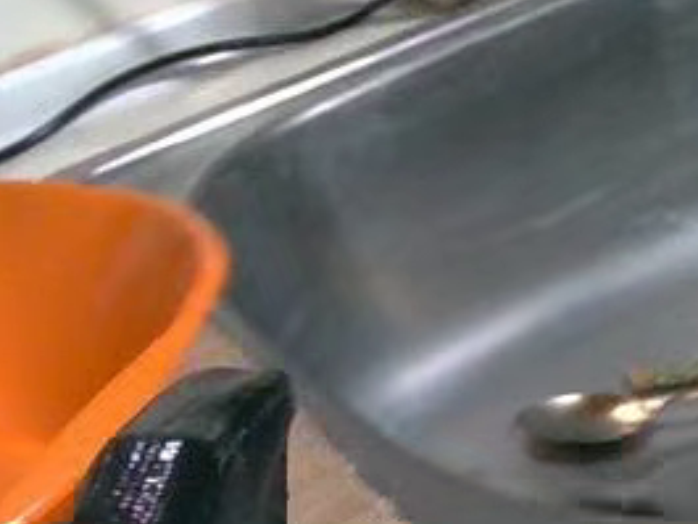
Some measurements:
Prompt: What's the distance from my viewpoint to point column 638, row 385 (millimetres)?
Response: about 543 millimetres

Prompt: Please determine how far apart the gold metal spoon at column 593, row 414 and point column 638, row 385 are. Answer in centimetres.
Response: about 4 centimetres

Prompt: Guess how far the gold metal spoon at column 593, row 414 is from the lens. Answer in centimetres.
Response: about 52 centimetres

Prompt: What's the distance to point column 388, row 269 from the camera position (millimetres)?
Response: about 555 millimetres

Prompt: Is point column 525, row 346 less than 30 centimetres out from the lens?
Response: no

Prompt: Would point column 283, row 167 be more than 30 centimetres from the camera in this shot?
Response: yes

